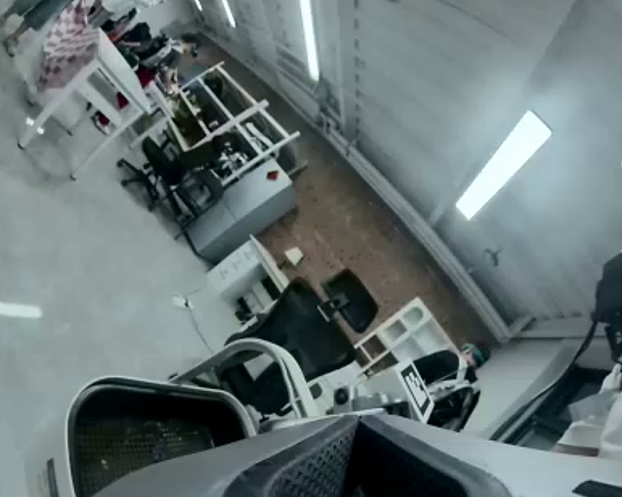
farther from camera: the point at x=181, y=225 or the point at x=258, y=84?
the point at x=258, y=84
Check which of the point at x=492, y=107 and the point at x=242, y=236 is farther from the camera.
the point at x=242, y=236
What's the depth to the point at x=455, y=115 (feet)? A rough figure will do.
7 ft
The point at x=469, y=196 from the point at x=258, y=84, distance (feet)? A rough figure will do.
17 ft
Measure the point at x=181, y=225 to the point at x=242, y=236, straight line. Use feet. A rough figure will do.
3 ft
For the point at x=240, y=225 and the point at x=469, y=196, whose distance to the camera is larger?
the point at x=240, y=225
